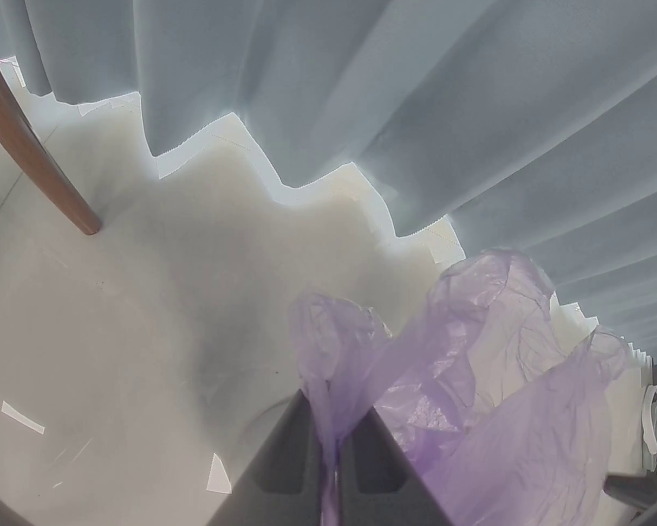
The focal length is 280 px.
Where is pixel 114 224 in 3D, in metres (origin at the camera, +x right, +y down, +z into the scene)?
(-0.275, -0.044, 0.303)

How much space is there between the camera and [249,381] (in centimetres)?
32.6

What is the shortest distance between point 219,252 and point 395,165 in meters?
0.280

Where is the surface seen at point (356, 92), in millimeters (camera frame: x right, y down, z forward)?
(28, -164, 242)

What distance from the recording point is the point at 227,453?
0.290 m

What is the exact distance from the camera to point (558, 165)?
0.304 metres

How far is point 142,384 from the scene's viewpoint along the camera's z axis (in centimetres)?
27.3

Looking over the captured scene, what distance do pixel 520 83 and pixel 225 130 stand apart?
0.409 m

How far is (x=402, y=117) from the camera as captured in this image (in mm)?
338

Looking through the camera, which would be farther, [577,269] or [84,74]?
[577,269]

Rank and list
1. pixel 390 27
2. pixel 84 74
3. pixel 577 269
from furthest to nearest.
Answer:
1. pixel 577 269
2. pixel 84 74
3. pixel 390 27

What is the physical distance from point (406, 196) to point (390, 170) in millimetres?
47

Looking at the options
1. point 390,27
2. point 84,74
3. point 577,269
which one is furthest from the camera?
point 577,269

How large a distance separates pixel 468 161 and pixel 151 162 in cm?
42.6

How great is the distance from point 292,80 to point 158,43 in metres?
0.145

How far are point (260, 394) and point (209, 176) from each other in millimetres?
304

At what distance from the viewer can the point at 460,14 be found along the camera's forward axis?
0.180 meters

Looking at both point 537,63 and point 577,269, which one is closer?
point 537,63

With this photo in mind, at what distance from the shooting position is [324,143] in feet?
1.034

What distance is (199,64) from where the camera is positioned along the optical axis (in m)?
0.242

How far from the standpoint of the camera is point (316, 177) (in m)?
0.399

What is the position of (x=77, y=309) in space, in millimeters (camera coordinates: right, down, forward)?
(-294, 61, 260)
